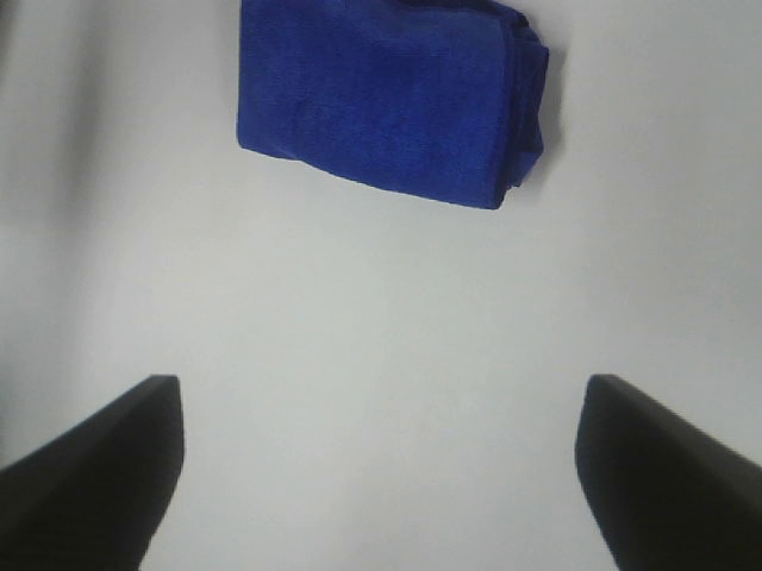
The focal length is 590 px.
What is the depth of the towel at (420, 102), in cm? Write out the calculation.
True span ≈ 15.3 cm
Endpoints: (239, 96), (538, 106)
Apparent span = √((538 − 239)² + (106 − 96)²) = 299 px
Depth = focal length × true span ÷ apparent span = 590 × 15.3 ÷ 299 = 30.2 cm
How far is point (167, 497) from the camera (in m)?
0.113
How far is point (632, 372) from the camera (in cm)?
31.2
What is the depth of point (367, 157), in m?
0.290
